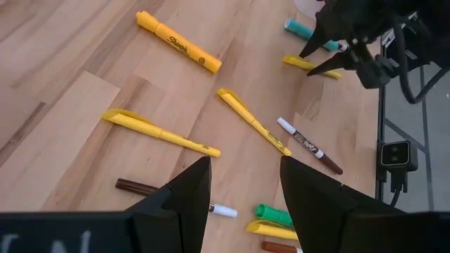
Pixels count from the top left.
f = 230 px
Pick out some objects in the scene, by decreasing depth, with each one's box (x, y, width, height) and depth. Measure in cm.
small black electronic device: [380, 141, 38, 31], 38.2 cm
brown marker: [277, 117, 66, 57], 34.6 cm
yellow highlighter: [217, 89, 75, 67], 30.4 cm
yellow highlighter: [136, 11, 85, 62], 28.1 cm
green marker: [255, 204, 38, 24], 27.5 cm
yellow highlighter: [246, 220, 52, 20], 27.1 cm
yellow highlighter: [102, 109, 119, 48], 24.2 cm
brown marker: [115, 179, 123, 38], 22.9 cm

